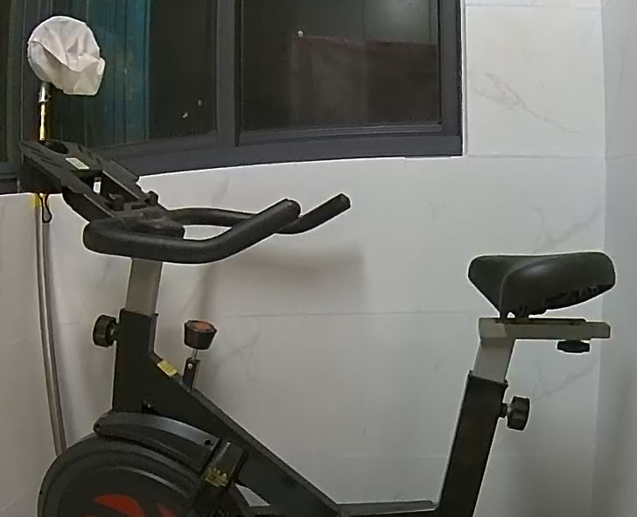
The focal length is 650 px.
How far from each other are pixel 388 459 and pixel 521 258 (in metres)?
0.530

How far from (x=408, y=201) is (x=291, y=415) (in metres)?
0.452

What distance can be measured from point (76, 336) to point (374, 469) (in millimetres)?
652

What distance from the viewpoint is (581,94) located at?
107.2 centimetres

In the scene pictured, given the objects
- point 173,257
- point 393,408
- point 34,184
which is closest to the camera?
point 173,257

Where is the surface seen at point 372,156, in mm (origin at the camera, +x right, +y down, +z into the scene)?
(93, -188, 1184)

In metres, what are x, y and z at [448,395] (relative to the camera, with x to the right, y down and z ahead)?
(0.234, 0.247, 1.149)

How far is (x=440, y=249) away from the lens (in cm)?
114.0

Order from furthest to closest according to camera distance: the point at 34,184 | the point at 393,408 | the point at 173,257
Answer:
the point at 393,408 > the point at 34,184 > the point at 173,257

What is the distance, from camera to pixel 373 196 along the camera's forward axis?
1.156 m

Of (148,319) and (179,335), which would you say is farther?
(179,335)

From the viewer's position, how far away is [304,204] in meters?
1.180

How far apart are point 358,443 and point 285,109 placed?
644mm

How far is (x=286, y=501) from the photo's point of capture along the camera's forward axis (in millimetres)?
973

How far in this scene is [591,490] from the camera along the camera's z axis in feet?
3.683

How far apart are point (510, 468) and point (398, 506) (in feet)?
1.032

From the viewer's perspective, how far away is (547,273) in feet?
2.575

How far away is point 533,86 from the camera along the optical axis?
1.092 meters

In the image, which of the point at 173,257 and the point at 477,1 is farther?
the point at 477,1

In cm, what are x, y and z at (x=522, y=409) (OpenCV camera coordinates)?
(29.1, 21.4, 88.3)

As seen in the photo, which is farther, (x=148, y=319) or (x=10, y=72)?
(x=10, y=72)

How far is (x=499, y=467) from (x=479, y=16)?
0.849 m

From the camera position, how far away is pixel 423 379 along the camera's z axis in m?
1.156
